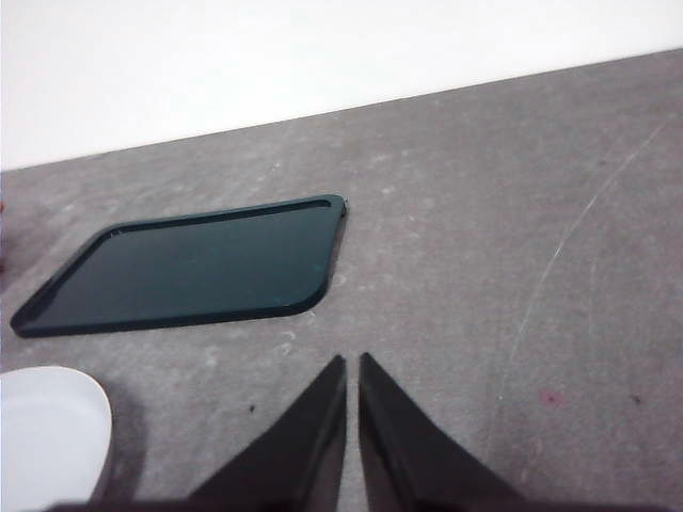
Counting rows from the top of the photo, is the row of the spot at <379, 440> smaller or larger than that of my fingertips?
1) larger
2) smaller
1
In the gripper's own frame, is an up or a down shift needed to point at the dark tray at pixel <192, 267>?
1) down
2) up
1
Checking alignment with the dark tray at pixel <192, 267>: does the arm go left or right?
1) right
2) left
2
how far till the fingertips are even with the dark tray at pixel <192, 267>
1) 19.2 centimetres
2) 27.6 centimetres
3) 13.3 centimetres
2
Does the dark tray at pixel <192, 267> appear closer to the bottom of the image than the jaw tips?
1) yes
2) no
2
